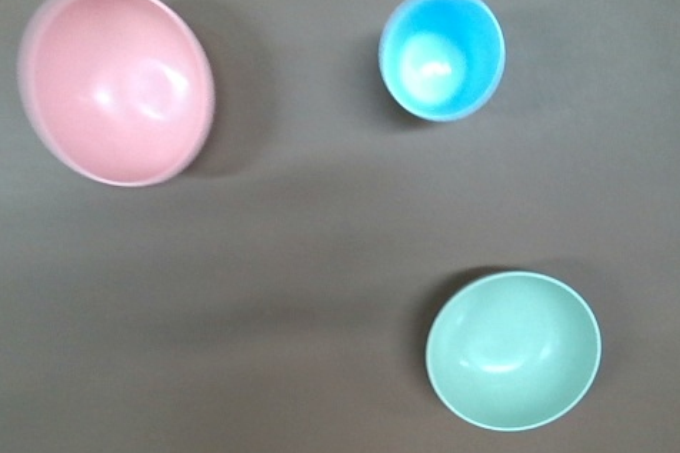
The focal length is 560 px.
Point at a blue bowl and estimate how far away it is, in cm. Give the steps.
Position in the image: (442, 43)
Opposite edges: (397, 8), (488, 99)
Size in pixels = sqrt((488 - 397)**2 + (99 - 8)**2) = 129 px
True size ~ 8.9 cm
Depth = focal length * true size / size in pixels = 560 * 8.9 / 129 = 38.6 cm
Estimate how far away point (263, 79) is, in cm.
43.6
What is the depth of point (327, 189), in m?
0.46
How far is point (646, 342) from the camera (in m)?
0.48
